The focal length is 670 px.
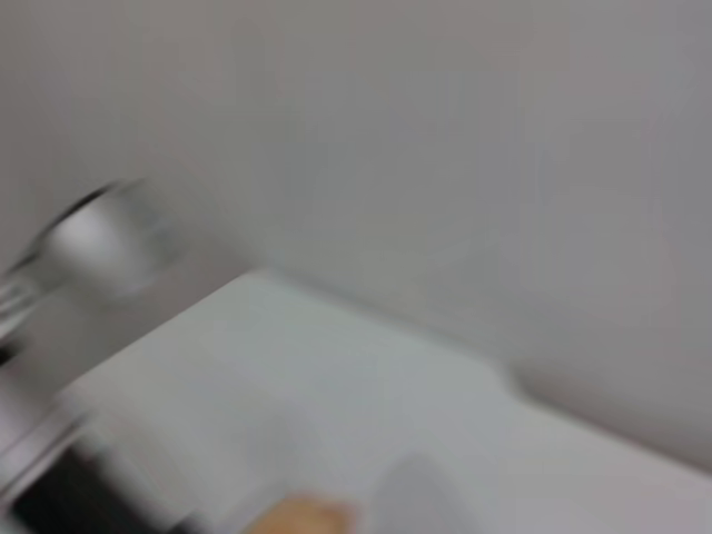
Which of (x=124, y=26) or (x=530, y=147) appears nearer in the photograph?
(x=530, y=147)

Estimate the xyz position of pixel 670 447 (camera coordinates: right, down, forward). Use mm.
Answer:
(215, 125, 476)

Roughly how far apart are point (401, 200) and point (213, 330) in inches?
11.86

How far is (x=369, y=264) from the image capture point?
24.65 inches

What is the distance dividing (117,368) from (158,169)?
255 mm

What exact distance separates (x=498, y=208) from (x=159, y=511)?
34.4 centimetres

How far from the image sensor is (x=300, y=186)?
633 millimetres

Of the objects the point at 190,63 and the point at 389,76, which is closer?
the point at 389,76

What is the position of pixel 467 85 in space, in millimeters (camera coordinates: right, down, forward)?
(66, -117, 431)

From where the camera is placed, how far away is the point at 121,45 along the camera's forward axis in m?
0.73

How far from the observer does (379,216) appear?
22.66 inches

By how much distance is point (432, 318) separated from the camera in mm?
601

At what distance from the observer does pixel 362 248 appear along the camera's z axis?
62.2 cm

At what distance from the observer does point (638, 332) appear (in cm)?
44.1

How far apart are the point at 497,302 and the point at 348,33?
22.9cm

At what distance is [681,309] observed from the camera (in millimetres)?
407

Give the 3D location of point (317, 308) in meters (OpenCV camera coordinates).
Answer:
(-0.049, 0.043, 0.718)

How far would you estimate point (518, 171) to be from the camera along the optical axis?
0.44 meters

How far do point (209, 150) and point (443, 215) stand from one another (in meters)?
0.32

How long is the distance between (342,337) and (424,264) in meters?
0.14
